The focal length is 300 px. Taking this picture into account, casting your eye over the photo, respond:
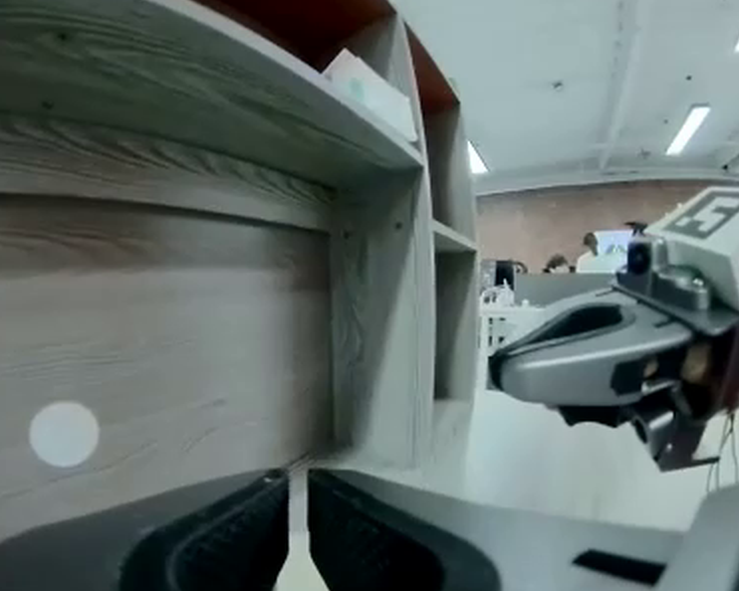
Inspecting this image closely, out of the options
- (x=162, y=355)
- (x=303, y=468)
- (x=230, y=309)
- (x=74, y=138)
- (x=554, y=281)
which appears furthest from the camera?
(x=554, y=281)

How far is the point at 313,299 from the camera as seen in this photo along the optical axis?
358 mm

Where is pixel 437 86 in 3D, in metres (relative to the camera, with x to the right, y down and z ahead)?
(0.128, -0.351, 0.468)

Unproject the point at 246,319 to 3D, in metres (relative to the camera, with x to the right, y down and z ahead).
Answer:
(-0.118, 0.023, 0.271)

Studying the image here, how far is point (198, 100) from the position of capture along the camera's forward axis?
0.149 m

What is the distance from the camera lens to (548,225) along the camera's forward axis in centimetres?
423.5

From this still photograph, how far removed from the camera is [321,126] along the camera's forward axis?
0.692ft

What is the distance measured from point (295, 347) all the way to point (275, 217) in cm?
14.6

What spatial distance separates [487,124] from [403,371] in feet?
12.559

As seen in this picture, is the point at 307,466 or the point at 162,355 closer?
the point at 162,355

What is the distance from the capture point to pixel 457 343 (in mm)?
549

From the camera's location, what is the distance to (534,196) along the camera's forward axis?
428.6 cm

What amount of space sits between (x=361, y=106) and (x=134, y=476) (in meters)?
0.337

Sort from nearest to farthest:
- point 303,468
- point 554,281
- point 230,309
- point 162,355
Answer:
point 162,355, point 230,309, point 303,468, point 554,281

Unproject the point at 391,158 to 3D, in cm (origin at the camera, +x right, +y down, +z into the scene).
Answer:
(2.5, -13.3, 28.6)

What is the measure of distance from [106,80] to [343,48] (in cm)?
33.7

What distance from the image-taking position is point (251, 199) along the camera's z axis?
26.1cm

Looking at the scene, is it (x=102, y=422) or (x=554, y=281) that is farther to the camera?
(x=554, y=281)

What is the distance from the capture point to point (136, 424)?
17.2 cm

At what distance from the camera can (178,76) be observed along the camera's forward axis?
0.123 metres

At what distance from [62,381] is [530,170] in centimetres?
514.3

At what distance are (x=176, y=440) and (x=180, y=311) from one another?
113mm

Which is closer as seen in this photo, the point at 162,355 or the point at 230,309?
the point at 162,355
